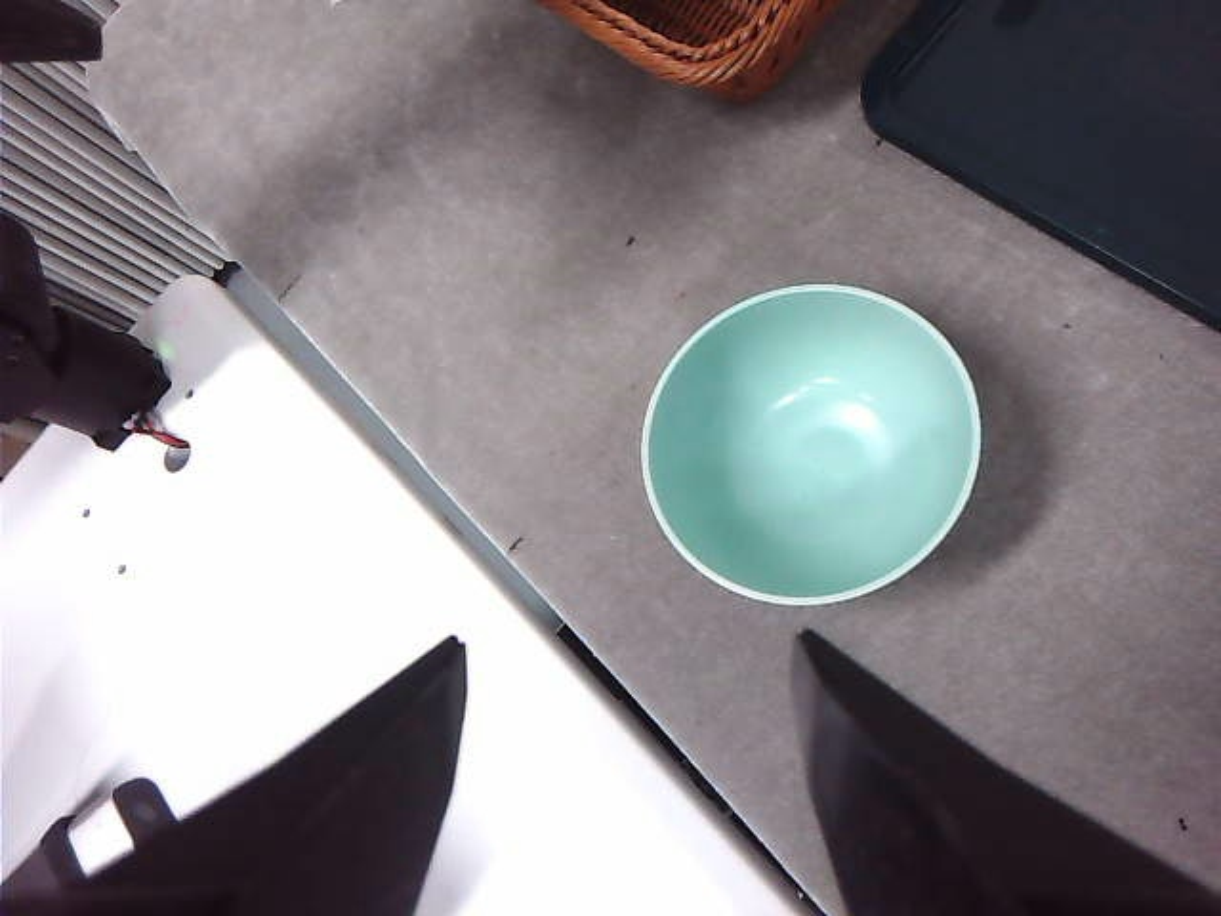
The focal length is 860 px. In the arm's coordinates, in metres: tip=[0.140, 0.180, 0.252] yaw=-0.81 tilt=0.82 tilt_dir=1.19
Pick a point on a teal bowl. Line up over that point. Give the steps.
Teal bowl: pixel (811, 443)
Where the gripper would land: (871, 737)
Offset right in the image ≈ -0.013 m
Offset up in the image ≈ 0.117 m
Image right, in the arm's axes = (cos(yaw), sin(yaw)) = (cos(-0.81), sin(-0.81)) = (0.689, -0.724)
Image up, in the arm's axes = (-sin(yaw), cos(yaw)) = (0.724, 0.689)
Move = offset right × image right + offset up × image up = -0.013 × (0.689, -0.724) + 0.117 × (0.724, 0.689) = (0.076, 0.090) m
New position = tip + move = (0.140, 0.180) + (0.076, 0.090) = (0.216, 0.270) m
Distance to move = √(0.076² + 0.090²) = 0.118 m
Already lined up (within 0.02 m)? 0.118 ≥ 0.02, so no
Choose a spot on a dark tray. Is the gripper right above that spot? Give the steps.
Dark tray: pixel (1075, 113)
Where the gripper would land: (871, 737)
Offset right in the image ≈ 0.105 m
Offset up in the image ≈ 0.245 m
Image right, in the arm's axes = (cos(yaw), sin(yaw)) = (cos(-0.81), sin(-0.81)) = (0.689, -0.724)
Image up, in the arm's axes = (-sin(yaw), cos(yaw)) = (0.724, 0.689)
Move = offset right × image right + offset up × image up = 0.105 × (0.689, -0.724) + 0.245 × (0.724, 0.689) = (0.250, 0.093) m
New position = tip + move = (0.140, 0.180) + (0.250, 0.093) = (0.390, 0.273) m
Distance to move = √(0.250² + 0.093²) = 0.267 m
Lined up (within 0.02 m)? 0.267 ≥ 0.02, so no
